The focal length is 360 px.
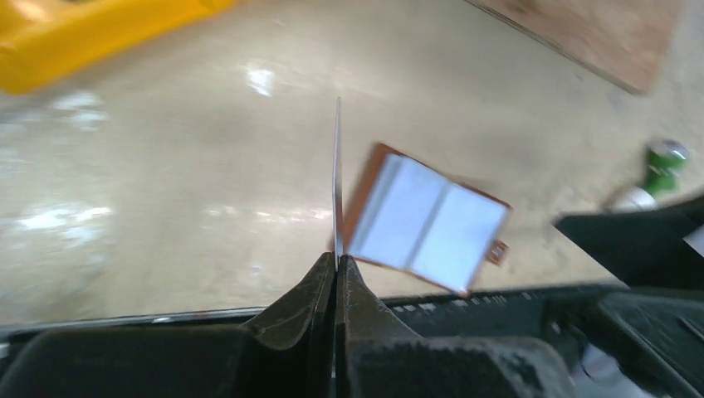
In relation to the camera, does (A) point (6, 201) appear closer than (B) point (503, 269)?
Yes

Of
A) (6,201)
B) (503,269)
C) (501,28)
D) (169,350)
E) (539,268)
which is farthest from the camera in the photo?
(539,268)

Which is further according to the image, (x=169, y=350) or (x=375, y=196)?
(x=375, y=196)

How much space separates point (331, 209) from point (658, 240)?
0.804 feet

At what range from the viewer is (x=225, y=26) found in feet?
0.753

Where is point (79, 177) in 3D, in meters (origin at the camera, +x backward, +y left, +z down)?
(-0.218, 0.172, -0.015)

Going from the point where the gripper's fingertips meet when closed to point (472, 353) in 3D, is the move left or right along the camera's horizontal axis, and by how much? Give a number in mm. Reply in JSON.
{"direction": "right", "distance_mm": 18}

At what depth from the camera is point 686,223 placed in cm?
24.6

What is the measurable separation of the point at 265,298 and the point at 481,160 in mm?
244

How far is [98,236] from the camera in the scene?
0.232 metres

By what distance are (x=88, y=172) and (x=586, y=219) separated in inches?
13.55

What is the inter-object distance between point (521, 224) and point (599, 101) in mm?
171

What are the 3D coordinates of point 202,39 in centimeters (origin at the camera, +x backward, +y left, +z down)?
(-22.6, 9.9, -10.4)

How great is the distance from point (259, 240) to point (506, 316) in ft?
1.081

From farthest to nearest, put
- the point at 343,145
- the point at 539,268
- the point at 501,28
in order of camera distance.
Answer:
1. the point at 539,268
2. the point at 501,28
3. the point at 343,145

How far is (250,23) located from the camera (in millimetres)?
235

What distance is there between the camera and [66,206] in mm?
220

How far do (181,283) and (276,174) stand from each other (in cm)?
10.7

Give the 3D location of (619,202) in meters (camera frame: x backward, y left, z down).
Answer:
(-0.472, -0.351, 0.001)

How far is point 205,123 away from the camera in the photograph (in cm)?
24.1

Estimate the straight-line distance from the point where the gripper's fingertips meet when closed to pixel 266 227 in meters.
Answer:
0.147

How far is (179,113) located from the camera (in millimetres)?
232

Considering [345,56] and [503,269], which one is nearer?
[345,56]

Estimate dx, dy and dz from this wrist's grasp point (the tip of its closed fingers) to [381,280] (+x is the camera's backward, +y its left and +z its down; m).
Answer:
(-0.198, -0.031, 0.052)

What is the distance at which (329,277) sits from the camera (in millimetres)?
112

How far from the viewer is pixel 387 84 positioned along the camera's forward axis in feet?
0.952

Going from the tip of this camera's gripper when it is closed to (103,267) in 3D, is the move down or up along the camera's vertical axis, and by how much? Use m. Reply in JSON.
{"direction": "down", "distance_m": 0.020}
